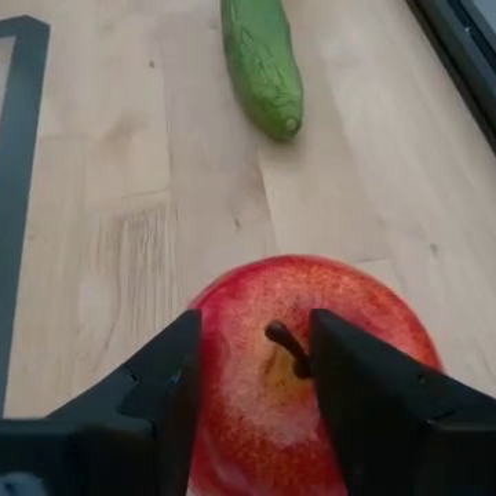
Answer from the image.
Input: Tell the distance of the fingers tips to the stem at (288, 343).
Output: 10 millimetres
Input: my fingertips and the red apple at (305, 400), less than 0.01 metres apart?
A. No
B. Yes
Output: A
